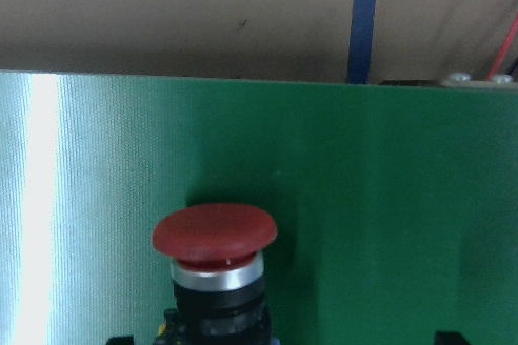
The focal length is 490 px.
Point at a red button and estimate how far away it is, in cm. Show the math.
Position in the image: (218, 237)
Edges: (153, 240), (275, 233)
Span in pixels = sqrt((275 - 153)**2 + (240 - 233)**2) = 122 px
Actual span ~ 3.7 cm
Distance from the camera = focal length * actual span / span in pixels = 490 * 3.7 / 122 = 14.9 cm
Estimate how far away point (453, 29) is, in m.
0.225
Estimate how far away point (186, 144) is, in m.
0.167
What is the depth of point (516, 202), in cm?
16.8
